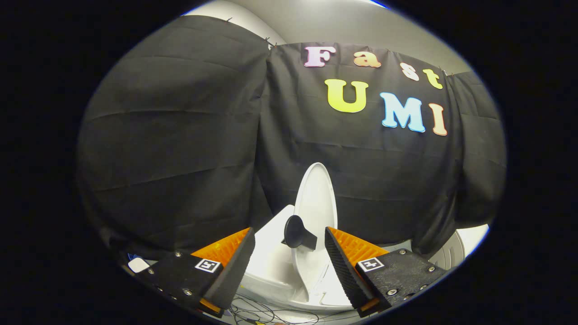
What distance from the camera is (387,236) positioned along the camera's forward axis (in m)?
0.999

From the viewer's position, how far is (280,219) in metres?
0.450

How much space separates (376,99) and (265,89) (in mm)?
926

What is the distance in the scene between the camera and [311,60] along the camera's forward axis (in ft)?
3.359

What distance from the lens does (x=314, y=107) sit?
1.053 metres

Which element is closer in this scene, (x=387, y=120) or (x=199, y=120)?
(x=199, y=120)

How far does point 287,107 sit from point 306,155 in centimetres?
46.9

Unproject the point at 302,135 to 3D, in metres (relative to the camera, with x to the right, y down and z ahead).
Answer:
(0.067, -0.291, 1.098)

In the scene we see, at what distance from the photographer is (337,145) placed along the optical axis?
40.86 inches

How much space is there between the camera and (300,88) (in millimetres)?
1051

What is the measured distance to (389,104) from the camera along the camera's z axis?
0.869 meters

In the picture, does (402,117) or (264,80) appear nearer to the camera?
(402,117)

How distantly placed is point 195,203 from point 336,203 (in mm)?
968

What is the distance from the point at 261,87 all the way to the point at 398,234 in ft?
6.367

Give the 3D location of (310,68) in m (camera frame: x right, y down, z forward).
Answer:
(0.156, -1.028, 1.033)

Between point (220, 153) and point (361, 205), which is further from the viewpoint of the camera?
point (361, 205)

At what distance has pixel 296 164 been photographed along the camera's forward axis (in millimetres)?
1149

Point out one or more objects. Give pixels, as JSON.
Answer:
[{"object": "white toilet lid", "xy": [316, 198]}, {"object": "black knob", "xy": [297, 232]}]
